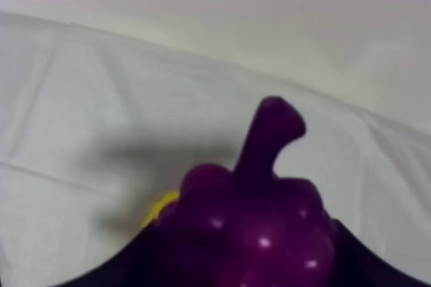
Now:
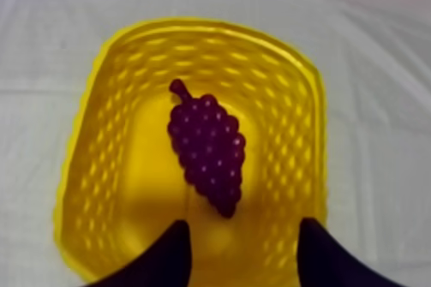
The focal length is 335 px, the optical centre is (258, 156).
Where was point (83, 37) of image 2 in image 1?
[116, 127]
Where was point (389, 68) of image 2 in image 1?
[399, 192]
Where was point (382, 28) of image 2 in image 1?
[404, 147]
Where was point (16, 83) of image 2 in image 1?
[46, 166]
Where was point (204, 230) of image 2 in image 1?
out of view
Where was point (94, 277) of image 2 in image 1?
out of view
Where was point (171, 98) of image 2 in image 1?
hidden
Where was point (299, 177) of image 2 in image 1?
out of view
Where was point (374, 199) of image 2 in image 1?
out of view
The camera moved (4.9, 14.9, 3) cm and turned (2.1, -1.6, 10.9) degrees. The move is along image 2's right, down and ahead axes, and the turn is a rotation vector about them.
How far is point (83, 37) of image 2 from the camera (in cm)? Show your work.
In image 1: (116, 127)
Lens distortion: too large to triangulate
Depth ≈ 33.1 cm
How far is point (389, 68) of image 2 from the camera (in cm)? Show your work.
In image 1: (399, 192)
Lens distortion: too large to triangulate
Depth ≈ 41.9 cm
